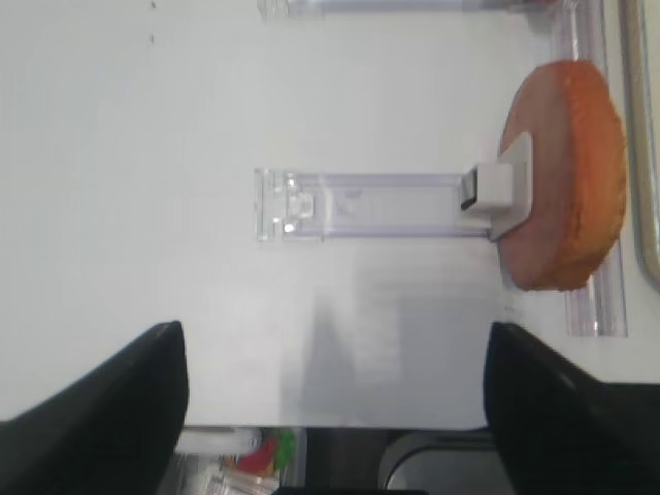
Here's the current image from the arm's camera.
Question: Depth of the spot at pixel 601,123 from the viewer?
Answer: 0.179m

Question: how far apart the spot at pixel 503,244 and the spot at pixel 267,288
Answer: 0.124m

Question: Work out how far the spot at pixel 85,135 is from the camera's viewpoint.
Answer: 0.285m

